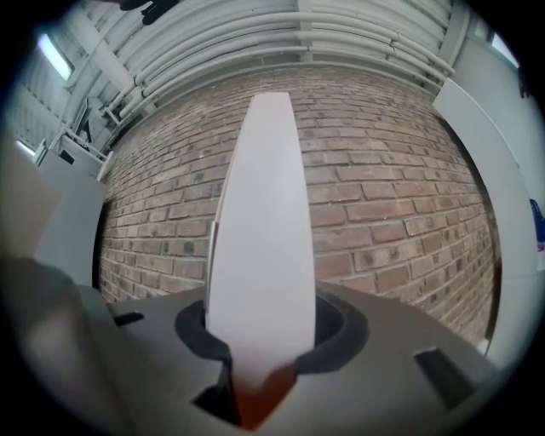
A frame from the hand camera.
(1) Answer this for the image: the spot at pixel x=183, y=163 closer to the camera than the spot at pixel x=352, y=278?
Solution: no
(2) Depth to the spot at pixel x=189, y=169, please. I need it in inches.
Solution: 16.5 in
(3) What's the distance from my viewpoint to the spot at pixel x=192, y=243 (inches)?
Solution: 12.9 in
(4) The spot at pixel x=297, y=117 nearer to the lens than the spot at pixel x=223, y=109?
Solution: yes
